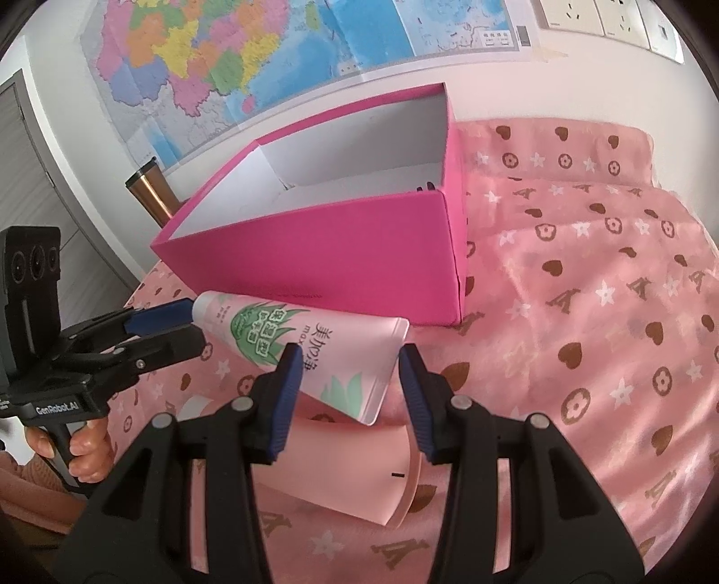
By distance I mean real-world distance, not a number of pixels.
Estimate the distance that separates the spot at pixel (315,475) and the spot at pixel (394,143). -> 353 millimetres
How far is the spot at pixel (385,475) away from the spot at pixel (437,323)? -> 106 millimetres
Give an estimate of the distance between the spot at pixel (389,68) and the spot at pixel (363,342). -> 333 millimetres
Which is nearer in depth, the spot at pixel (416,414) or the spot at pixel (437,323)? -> the spot at pixel (416,414)
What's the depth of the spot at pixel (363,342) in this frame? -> 130 millimetres
